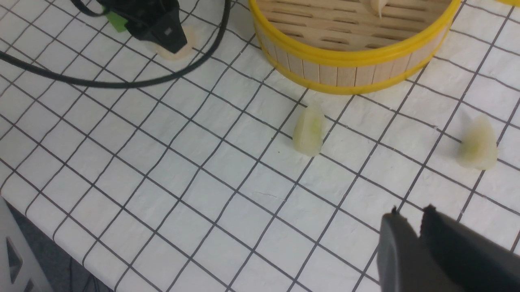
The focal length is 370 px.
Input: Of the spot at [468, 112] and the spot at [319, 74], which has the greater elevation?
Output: The spot at [319, 74].
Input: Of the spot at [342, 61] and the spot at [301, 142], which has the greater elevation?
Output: The spot at [342, 61].
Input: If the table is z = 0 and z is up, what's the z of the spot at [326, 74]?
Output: Approx. 0.034 m.
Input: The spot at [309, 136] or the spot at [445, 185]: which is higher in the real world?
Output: The spot at [309, 136].
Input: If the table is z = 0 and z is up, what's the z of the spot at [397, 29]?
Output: Approx. 0.025 m.
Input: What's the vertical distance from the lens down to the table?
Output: Approx. 0.360 m.
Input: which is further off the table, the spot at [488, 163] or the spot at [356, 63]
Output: The spot at [356, 63].
